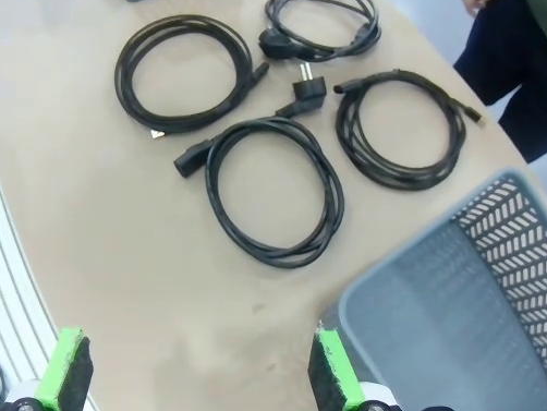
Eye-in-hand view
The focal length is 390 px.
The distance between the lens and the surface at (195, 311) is 37.0 centimeters.
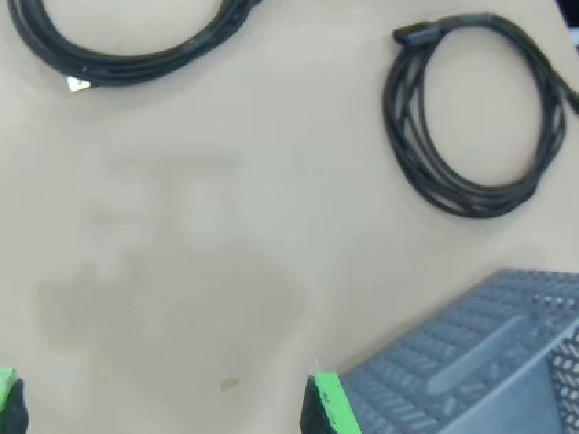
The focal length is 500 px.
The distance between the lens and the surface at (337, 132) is 33.5 centimeters.
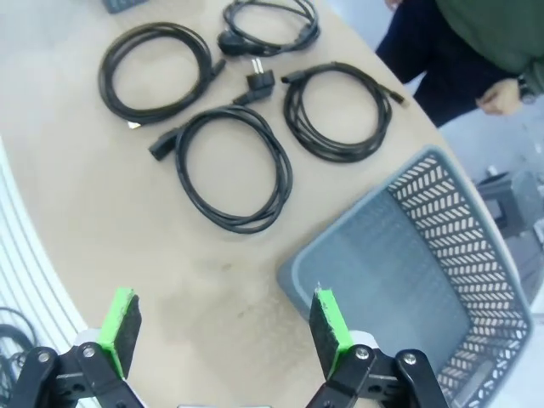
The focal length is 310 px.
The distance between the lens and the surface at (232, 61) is 41.8 centimeters.
